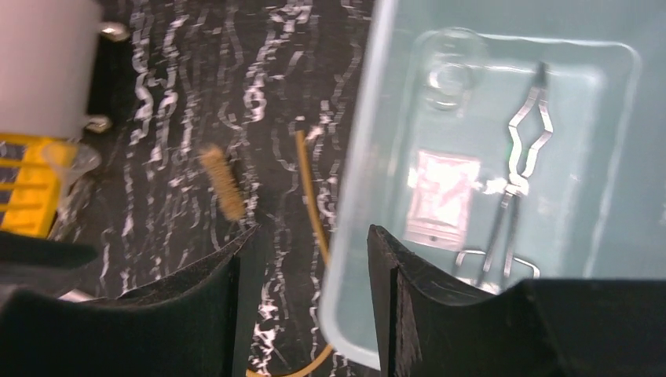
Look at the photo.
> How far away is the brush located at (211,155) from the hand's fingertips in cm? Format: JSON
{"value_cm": 29.3}
